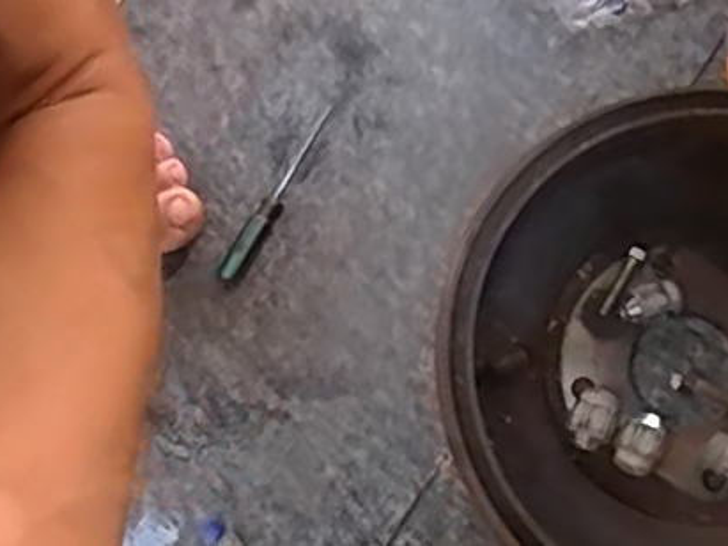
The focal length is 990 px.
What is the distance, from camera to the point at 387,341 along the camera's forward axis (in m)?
0.53

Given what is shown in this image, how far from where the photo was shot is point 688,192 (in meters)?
0.53

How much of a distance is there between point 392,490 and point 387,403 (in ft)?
0.15

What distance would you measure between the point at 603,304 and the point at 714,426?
0.281 ft

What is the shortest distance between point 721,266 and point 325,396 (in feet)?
0.74

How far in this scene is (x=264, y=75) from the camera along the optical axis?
56.6 cm

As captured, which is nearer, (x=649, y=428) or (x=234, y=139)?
(x=649, y=428)

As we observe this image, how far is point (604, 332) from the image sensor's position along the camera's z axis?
0.54 meters

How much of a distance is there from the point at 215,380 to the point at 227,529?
0.08 meters

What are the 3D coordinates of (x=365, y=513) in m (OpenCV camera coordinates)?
(0.001, 0.127, 0.523)

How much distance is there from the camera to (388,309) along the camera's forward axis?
0.53 m

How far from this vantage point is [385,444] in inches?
20.78

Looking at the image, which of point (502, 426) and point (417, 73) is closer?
point (502, 426)

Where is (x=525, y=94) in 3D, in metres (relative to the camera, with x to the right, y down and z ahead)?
(0.092, -0.102, 0.567)

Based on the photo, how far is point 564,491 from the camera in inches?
20.04

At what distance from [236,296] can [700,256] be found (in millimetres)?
254

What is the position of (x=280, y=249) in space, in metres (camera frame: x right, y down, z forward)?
(-0.046, -0.013, 0.547)

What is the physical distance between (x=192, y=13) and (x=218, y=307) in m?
0.17

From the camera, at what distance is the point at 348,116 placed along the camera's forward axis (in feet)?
1.83

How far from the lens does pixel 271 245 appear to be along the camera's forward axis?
548 mm
